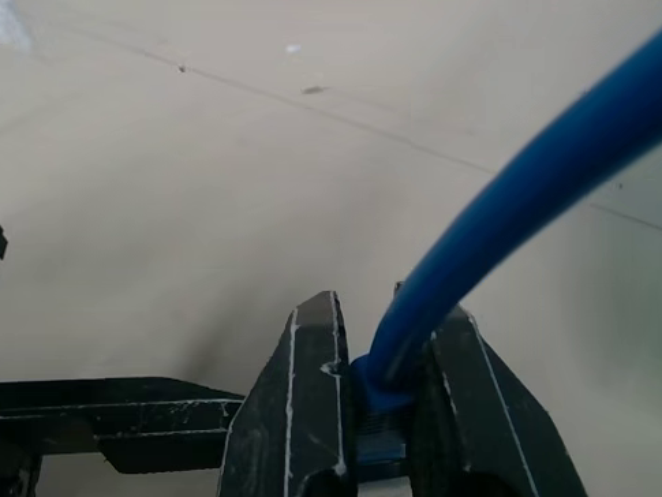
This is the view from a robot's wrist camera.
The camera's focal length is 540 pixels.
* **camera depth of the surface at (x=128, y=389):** 11.7 centimetres
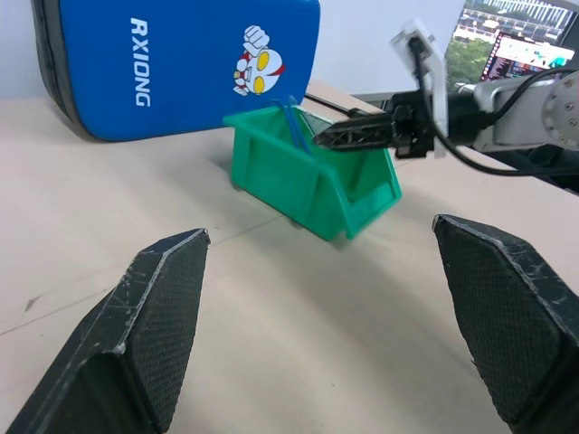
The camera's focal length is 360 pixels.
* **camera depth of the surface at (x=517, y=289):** 6.6 centimetres
